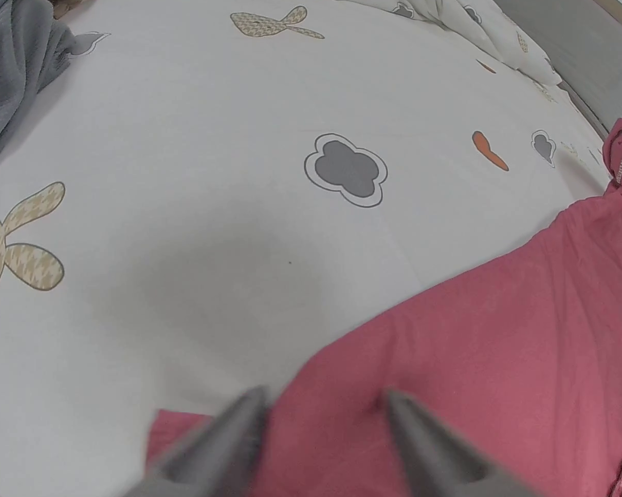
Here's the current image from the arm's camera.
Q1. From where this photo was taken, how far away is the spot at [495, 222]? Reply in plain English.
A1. Looking through the camera, the spot at [495, 222] is about 6.0 inches away.

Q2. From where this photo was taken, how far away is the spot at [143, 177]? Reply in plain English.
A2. Looking through the camera, the spot at [143, 177] is about 4.2 inches away.

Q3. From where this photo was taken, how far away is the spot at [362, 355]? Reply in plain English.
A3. Looking through the camera, the spot at [362, 355] is about 3.8 inches away.

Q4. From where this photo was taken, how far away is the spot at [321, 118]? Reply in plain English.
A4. Looking through the camera, the spot at [321, 118] is about 5.9 inches away.

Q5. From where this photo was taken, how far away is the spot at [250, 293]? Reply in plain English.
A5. Looking through the camera, the spot at [250, 293] is about 3.8 inches away.

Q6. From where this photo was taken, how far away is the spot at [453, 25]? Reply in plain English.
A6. Looking through the camera, the spot at [453, 25] is about 13.5 inches away.

